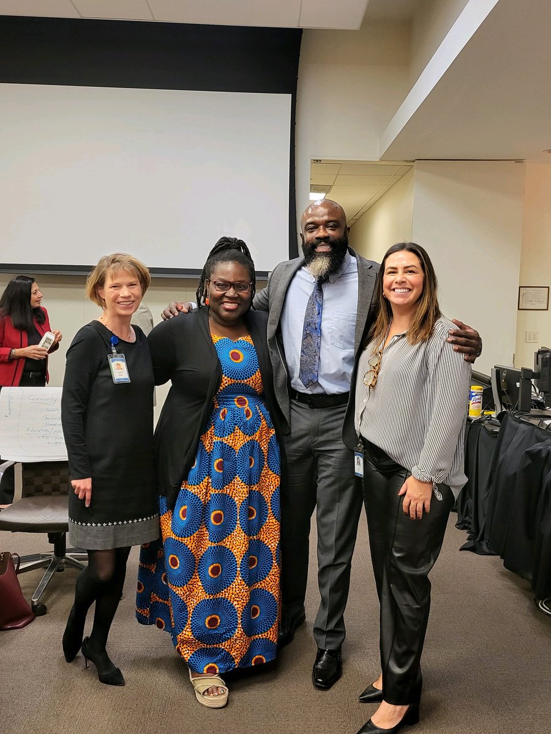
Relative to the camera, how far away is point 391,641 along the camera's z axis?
6.30 ft

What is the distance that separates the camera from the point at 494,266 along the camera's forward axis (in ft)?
18.5

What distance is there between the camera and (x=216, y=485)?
210 cm

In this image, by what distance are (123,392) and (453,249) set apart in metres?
4.33

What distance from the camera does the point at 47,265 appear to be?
17.5ft

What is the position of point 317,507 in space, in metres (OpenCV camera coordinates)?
(0.17, 0.55, 2.33)

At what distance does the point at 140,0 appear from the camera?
4266 mm

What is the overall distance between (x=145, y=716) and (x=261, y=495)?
0.84 meters

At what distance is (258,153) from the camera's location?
5.38 m

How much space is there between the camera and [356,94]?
5.57 m

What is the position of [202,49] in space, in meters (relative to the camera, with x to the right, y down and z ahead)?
(-0.65, -2.84, 5.28)

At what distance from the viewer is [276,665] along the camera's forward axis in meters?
2.35

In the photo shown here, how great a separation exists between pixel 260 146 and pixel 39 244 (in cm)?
218

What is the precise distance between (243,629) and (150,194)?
13.8ft

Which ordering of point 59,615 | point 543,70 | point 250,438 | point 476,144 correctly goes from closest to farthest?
point 250,438 → point 59,615 → point 543,70 → point 476,144

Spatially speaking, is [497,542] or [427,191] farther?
[427,191]

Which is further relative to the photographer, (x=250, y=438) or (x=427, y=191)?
(x=427, y=191)

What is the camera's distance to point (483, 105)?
412cm

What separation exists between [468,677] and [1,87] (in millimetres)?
5624

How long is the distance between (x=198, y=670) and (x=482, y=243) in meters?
4.71

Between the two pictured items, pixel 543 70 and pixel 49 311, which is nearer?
pixel 543 70

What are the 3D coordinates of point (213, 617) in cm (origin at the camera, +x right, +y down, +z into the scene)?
(-22, 90, 212)

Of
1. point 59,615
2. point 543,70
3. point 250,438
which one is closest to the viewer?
point 250,438
